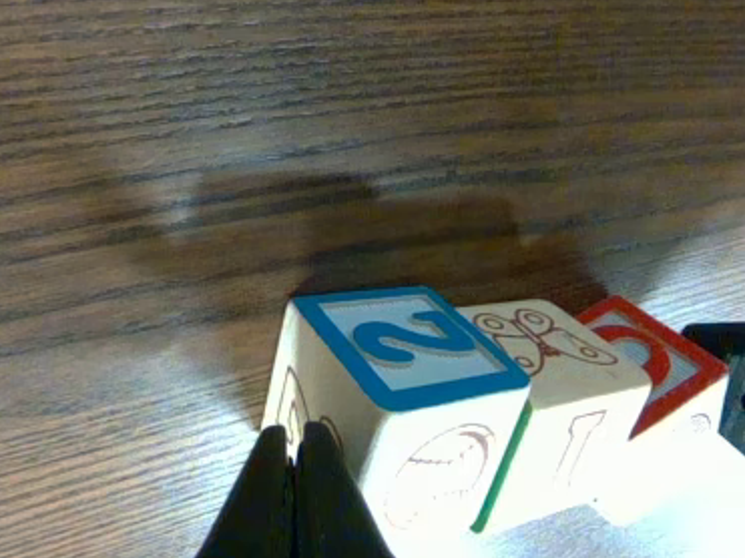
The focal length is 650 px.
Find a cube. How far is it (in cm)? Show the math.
Location: (390, 370)
Endpoints: (287, 309), (491, 478)
Size in pixels = √((491 − 287)² + (478 − 309)²) = 265 px
True size ≈ 4.2 cm
Depth = focal length × true size ÷ size in pixels = 650 × 4.2 ÷ 265 = 10.3 cm
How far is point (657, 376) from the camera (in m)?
0.13
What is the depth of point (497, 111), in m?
0.11
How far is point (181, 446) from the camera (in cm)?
11.4
